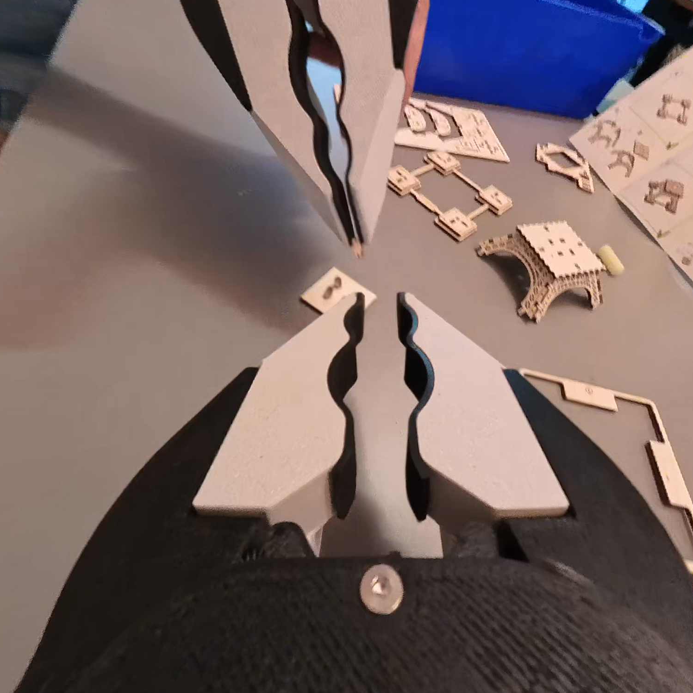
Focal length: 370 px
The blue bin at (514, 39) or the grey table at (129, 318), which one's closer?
grey table

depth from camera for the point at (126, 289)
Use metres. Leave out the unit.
0.198

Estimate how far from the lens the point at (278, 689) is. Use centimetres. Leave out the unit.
4.4

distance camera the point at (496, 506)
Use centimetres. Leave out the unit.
6.3

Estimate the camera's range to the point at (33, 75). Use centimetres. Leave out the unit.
142.0

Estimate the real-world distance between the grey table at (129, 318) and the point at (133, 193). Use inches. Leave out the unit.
3.6

